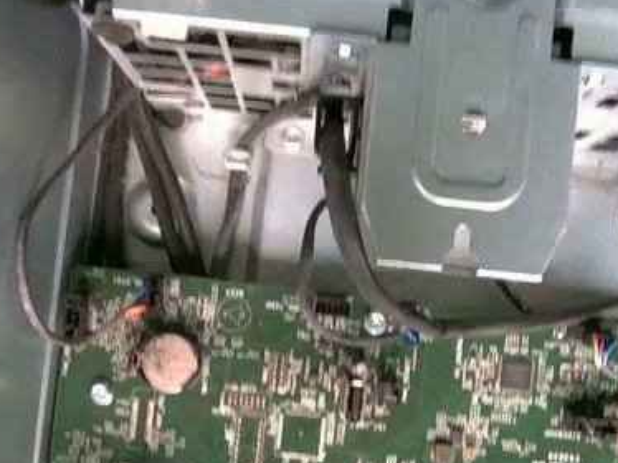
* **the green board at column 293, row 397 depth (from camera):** 231 millimeters
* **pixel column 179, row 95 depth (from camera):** 229 millimeters
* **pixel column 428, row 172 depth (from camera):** 154 millimeters
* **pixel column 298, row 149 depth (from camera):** 251 millimeters
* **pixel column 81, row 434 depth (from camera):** 229 millimeters
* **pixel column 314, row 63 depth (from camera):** 180 millimeters
